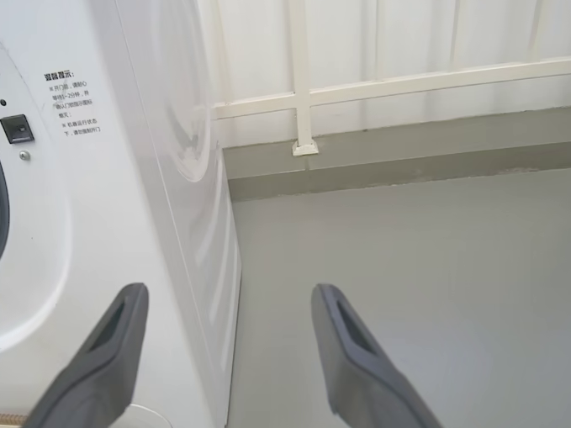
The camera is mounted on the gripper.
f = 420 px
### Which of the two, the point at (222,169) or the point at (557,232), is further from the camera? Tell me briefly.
the point at (557,232)

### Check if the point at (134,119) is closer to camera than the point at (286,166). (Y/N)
Y

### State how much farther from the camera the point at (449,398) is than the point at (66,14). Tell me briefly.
Just about 340mm.

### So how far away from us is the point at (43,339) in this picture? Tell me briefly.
Close to 397mm.

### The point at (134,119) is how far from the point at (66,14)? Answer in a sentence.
I get 85mm.

